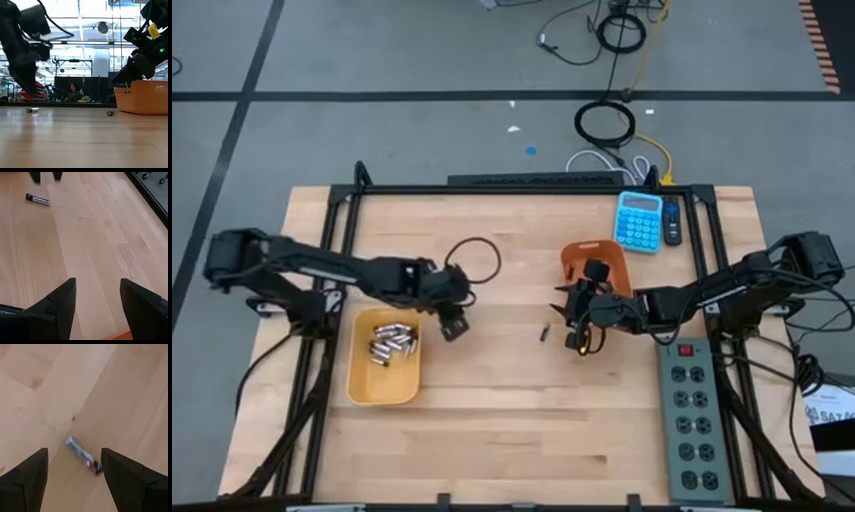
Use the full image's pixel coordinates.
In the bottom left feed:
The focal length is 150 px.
how far is it the surface at (92, 446) to the silvery battery near (82, 455)
(in centimeters)
1.4 cm.
Which is farther from the spot the photo was taken from, the surface at (160, 461) or the surface at (29, 465)?
A: the surface at (160, 461)
B: the surface at (29, 465)
A: the surface at (160, 461)
Estimate how far from the lens the silvery battery near (82, 455) is.
A: 5.4 cm
B: 9.1 cm
C: 15.5 cm
C: 15.5 cm
How far does the surface at (54, 494) sit from the surface at (42, 443)?
A: 2.5 cm
B: 5.2 cm
B: 5.2 cm
How far is it from the surface at (69, 480) over to the surface at (29, 465)?
A: 17.9 cm
B: 8.6 cm
C: 37.4 cm
D: 4.1 cm
B: 8.6 cm
